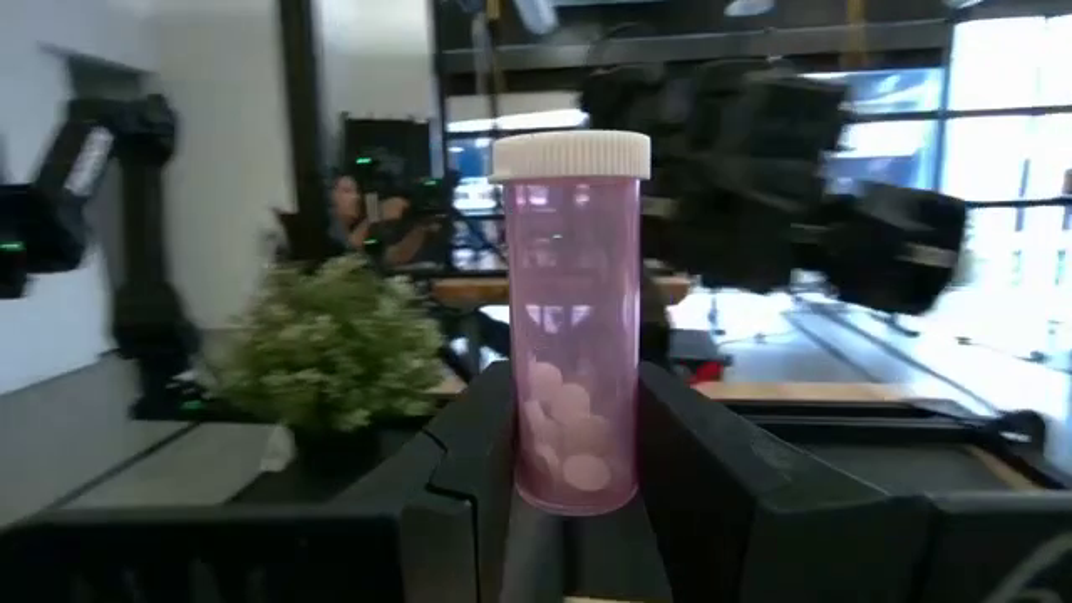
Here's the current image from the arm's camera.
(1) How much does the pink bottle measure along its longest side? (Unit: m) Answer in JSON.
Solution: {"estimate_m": 0.061}
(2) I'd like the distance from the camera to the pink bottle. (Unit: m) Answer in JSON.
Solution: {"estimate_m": 0.082}
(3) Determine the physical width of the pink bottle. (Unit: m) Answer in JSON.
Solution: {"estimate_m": 0.021}
